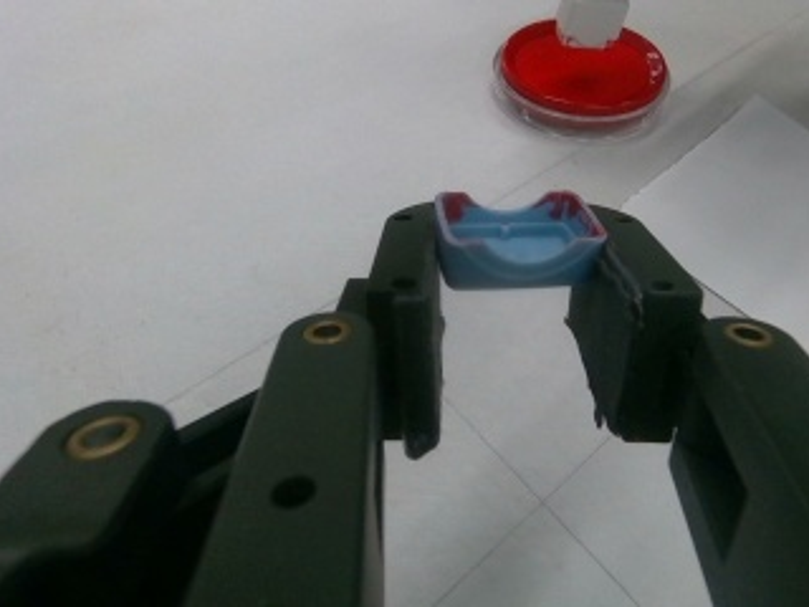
1. What's the overall length of the blue cap? Answer in a sentence.
The length of the blue cap is about 31 mm.
2. In this picture, how far from the camera is the blue cap? Answer in a sentence.
Relative to the camera, the blue cap sits at a depth of 108 mm.
3. In three-dimensional space, how far apart are the red dish @ (582, 69) and the blue cap @ (517, 239)? Answer in a sentence.
distance from the red dish to the blue cap is roughly 174 mm
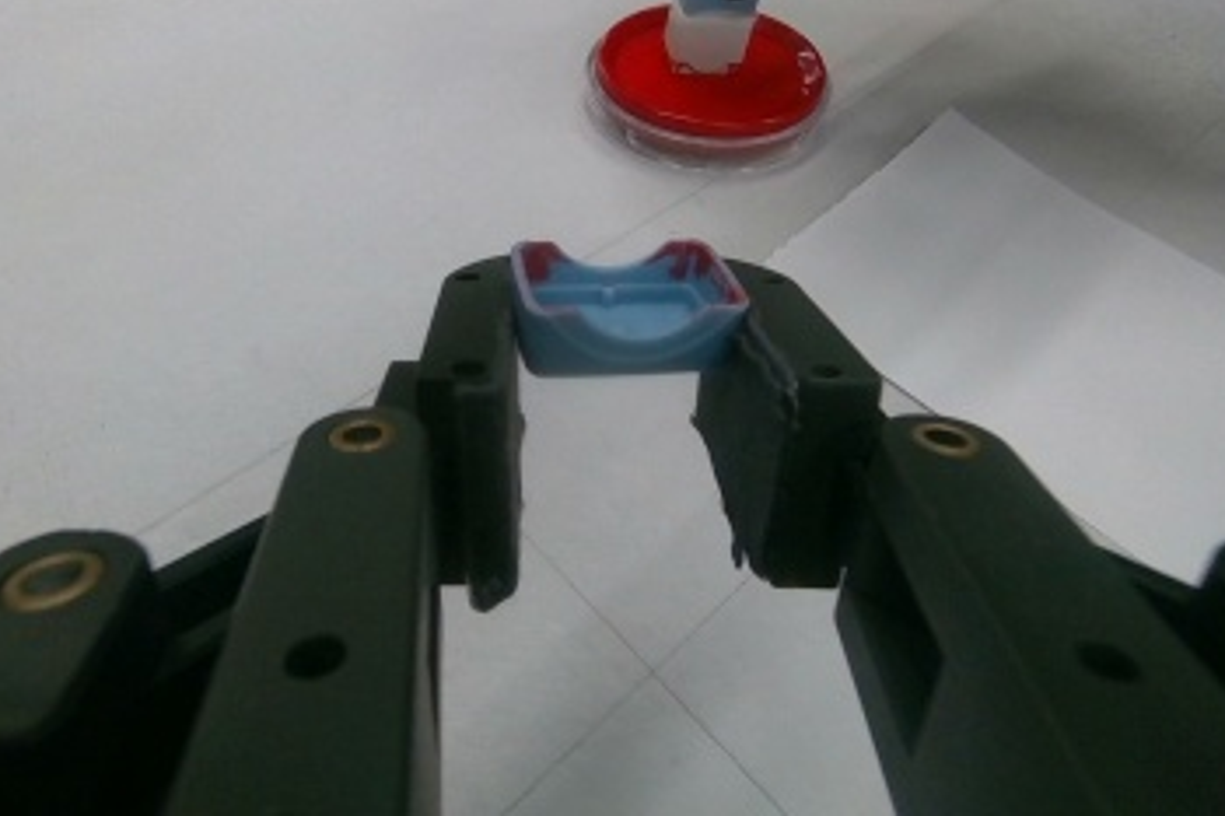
4. What's the overall length of the shallow blue cap? Answer in a sentence.
The length of the shallow blue cap is about 30 mm.
5. In this picture, how far from the camera is the red dish? Answer in a sentence.
Relative to the camera, the red dish sits at a depth of 247 mm.
6. In three-dimensional space, how far apart are the shallow blue cap @ (624, 306) and the red dish @ (712, 85)? Answer in a sentence.
distance from the shallow blue cap to the red dish is roughly 173 mm
